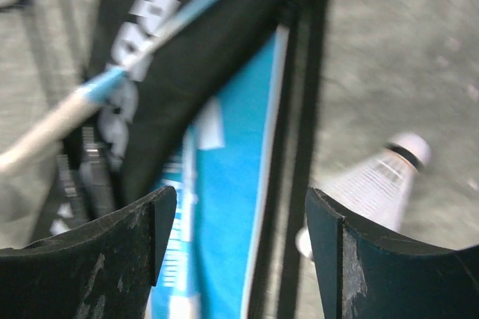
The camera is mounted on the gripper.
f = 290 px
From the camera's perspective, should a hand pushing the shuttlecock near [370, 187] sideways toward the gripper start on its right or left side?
Right
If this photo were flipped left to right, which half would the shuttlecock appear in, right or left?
Left
